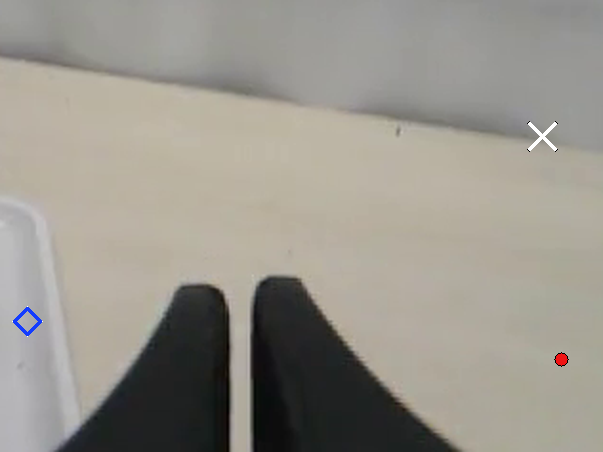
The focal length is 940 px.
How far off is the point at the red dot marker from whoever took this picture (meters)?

0.519 metres

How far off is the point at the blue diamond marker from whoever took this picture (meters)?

0.461 metres

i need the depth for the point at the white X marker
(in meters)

0.762 metres

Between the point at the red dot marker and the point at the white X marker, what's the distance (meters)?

0.286 metres

